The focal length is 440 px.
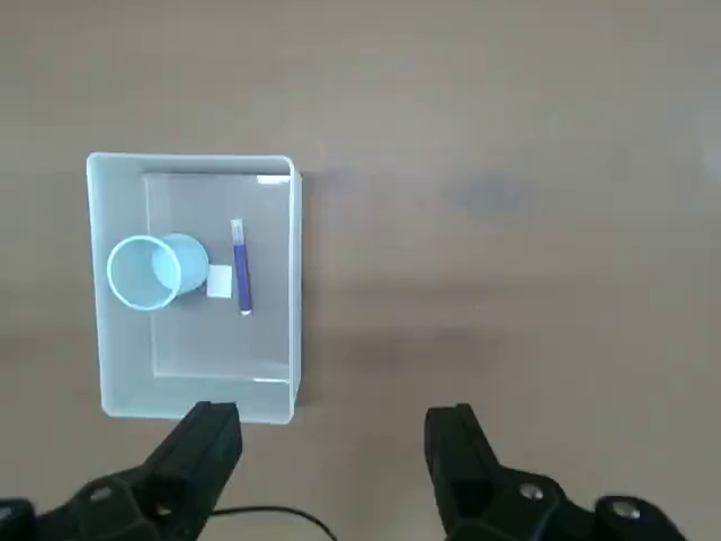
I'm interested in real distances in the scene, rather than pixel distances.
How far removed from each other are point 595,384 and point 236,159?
572mm

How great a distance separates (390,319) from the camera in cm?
61.5

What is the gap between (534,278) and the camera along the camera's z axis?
0.601 m

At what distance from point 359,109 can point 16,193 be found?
0.493 meters

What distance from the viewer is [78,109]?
1.920 ft

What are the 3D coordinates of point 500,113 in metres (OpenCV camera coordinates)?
(0.180, -0.213, 0.570)

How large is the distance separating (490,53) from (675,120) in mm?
258

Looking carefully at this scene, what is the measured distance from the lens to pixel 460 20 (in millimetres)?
556

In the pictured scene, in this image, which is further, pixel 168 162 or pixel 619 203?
pixel 619 203

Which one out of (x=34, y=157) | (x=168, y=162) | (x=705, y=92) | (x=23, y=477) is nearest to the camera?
(x=168, y=162)

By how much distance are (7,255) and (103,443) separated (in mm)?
309

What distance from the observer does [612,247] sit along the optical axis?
0.591 meters

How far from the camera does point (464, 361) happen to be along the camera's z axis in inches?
24.46

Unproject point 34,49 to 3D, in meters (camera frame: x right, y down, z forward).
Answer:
(-0.438, -0.301, 0.576)

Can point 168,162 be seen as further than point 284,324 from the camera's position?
No

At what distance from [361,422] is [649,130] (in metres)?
0.561

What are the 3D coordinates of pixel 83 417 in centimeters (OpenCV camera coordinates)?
(-42.3, 21.5, 65.2)

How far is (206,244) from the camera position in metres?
0.606

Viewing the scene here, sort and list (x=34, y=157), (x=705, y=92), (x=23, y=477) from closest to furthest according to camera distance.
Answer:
(x=705, y=92) < (x=34, y=157) < (x=23, y=477)

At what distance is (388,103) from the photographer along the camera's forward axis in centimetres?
57.2

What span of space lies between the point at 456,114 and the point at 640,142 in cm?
24.6

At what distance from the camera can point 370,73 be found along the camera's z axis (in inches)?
22.35

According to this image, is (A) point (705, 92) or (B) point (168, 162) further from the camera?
(A) point (705, 92)
